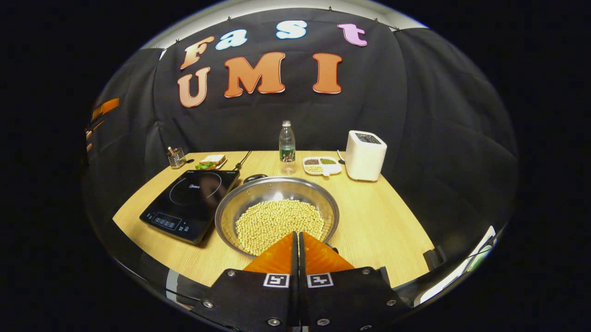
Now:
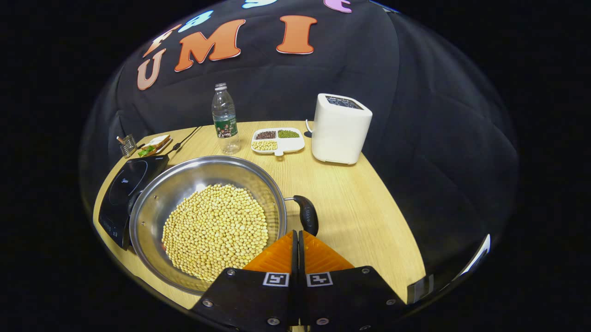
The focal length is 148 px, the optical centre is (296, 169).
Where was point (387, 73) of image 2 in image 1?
[398, 105]
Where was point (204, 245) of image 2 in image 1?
[287, 228]
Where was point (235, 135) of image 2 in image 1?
[294, 160]
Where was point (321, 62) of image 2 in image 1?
[347, 100]
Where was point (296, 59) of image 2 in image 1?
[328, 98]
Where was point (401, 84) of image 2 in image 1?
[410, 114]
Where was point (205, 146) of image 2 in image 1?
[263, 167]
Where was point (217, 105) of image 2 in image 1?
[284, 138]
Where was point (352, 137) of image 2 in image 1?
[374, 163]
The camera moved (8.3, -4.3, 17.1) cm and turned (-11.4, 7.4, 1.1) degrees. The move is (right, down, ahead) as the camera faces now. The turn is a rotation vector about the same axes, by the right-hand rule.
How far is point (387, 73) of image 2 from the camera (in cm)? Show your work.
Same point in image 1: (398, 105)
Lens distortion: too large to triangulate
Depth ≈ 48.6 cm
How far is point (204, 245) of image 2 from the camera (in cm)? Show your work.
Same point in image 1: (287, 228)
Lens distortion: too large to triangulate
Depth ≈ 17.1 cm
